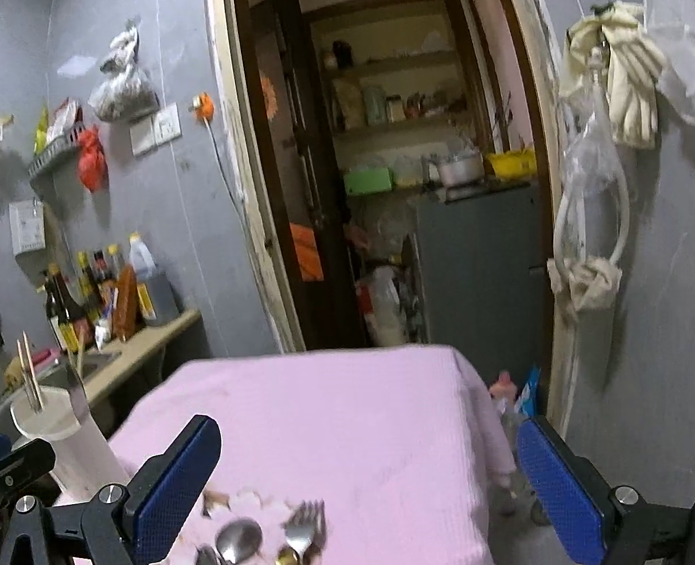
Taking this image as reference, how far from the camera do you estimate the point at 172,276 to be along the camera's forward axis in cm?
89.2

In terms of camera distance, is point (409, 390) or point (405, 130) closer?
point (409, 390)

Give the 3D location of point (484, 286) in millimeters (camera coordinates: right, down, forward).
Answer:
(459, 8, 1127)

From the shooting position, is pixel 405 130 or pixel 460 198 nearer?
pixel 460 198

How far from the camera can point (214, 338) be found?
36.58 inches

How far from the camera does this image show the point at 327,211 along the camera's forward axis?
161.2cm

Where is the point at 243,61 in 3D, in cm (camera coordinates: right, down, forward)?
(-26.7, -56.8, 74.4)

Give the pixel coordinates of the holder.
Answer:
(59, 441)

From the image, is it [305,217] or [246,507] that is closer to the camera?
[246,507]

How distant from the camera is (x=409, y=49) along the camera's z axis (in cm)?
173.3

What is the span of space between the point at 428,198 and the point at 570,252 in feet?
2.230

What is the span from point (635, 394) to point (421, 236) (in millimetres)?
778

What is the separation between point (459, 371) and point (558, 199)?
50.1cm

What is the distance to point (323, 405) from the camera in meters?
0.407

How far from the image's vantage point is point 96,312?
86.0cm

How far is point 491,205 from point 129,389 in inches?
46.27

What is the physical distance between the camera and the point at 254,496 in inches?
11.09

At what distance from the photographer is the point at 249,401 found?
43.4 cm
